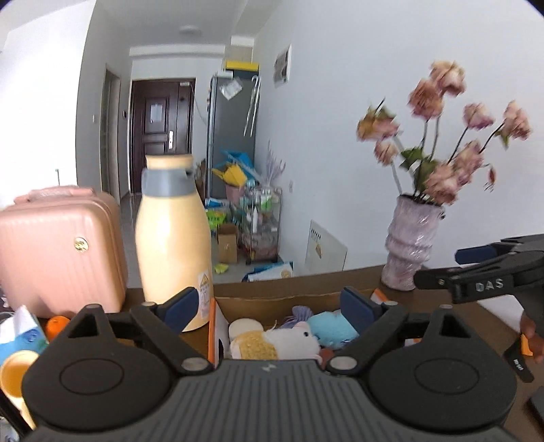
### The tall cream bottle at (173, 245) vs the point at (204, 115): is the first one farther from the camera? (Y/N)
N

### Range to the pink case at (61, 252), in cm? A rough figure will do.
32cm

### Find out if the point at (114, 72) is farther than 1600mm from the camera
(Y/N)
Y

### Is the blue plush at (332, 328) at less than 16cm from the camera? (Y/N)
N

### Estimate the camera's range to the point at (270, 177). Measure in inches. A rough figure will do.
95in

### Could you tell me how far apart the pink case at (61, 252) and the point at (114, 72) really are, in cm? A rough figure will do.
373cm

